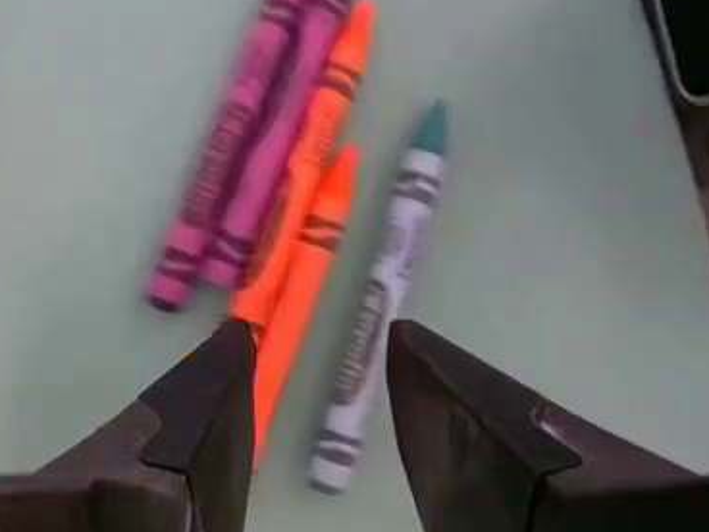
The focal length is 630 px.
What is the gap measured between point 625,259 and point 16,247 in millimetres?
168

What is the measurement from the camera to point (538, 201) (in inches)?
7.35

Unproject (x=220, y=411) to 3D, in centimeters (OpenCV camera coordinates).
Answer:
(-1.6, 1.7, 7.1)

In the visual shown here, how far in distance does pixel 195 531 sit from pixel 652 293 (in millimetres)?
166

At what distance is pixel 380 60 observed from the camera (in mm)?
176

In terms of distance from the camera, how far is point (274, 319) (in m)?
0.15

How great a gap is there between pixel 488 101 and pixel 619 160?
0.04 metres

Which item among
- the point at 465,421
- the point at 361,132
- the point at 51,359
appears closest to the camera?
the point at 465,421

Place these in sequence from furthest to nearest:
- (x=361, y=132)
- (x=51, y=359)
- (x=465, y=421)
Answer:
(x=361, y=132) > (x=51, y=359) > (x=465, y=421)

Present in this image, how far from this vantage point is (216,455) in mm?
68

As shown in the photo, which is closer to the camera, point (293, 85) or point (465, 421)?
point (465, 421)

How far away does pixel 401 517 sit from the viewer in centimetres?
17.2

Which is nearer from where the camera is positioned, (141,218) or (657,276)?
(141,218)

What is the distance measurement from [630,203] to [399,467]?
99mm

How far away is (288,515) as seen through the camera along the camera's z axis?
16.4cm

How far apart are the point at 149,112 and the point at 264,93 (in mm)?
35

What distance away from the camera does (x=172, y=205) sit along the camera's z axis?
16.0 centimetres

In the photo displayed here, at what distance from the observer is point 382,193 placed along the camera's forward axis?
0.17m

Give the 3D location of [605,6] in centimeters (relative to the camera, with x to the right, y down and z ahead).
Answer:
(7.3, -7.6, 19.2)

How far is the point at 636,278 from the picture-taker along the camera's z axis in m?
0.19

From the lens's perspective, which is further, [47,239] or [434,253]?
[434,253]

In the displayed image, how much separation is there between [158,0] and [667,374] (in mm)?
177

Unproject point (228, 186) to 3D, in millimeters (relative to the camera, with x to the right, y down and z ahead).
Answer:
(-31, -19, 148)
